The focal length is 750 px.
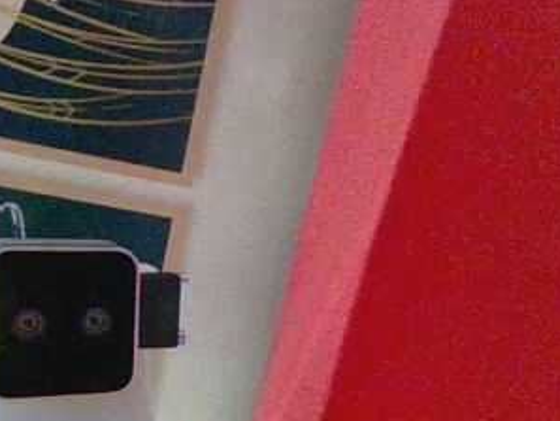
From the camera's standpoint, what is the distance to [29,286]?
19.7 cm

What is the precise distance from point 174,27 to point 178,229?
0.594 feet

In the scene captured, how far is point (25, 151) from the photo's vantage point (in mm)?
655

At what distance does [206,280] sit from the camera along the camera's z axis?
0.70 m

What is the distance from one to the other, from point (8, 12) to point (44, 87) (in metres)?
0.07

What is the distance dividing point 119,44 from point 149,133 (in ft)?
0.27

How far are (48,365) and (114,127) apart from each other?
493 millimetres

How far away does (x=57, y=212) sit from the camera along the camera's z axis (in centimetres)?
66.7

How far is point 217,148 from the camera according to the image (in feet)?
2.28

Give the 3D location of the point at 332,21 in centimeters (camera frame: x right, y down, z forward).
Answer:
(4.6, -16.9, 69.5)

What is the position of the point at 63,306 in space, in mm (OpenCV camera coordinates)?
(-60, 27, 201)

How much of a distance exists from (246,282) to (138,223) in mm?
116

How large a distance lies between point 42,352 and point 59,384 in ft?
0.04

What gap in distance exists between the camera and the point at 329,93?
70.2cm

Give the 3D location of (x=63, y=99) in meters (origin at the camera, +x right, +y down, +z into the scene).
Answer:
(-0.193, -0.098, 0.658)

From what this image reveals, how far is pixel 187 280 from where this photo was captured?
701 millimetres

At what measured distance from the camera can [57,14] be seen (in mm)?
650

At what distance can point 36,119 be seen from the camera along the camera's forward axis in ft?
2.15
